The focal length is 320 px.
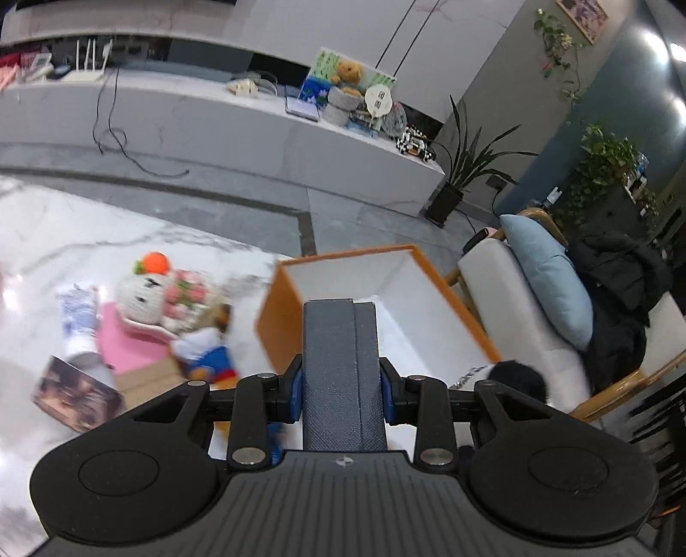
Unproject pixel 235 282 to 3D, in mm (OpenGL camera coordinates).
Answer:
(-137, 6, -386)

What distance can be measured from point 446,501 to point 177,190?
1219 mm

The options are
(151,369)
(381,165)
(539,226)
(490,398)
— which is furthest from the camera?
(381,165)

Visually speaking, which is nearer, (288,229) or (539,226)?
(539,226)

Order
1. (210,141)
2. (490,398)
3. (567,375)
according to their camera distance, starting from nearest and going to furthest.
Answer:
(490,398), (567,375), (210,141)

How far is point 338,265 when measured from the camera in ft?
1.095

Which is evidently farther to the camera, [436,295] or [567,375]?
[567,375]

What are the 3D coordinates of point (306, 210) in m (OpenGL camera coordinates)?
(-0.154, 0.308, -1.259)

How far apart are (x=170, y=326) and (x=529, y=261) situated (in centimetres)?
81.7

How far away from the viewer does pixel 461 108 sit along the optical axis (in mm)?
1431

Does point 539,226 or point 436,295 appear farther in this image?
point 539,226

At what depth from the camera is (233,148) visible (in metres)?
1.153

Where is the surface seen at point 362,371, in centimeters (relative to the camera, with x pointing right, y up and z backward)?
(0.7, -3.4, -12.5)

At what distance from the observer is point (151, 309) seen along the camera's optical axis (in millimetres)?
250

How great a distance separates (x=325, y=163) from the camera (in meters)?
1.310

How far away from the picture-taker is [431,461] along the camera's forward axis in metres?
0.057

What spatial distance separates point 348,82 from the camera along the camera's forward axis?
1183mm

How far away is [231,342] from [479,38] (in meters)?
1.692

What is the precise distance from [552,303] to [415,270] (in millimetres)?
471

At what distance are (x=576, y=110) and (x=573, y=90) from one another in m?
0.135

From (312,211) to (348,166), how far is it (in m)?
0.284

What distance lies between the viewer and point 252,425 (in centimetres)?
7.3

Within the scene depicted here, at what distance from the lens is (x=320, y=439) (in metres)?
0.104
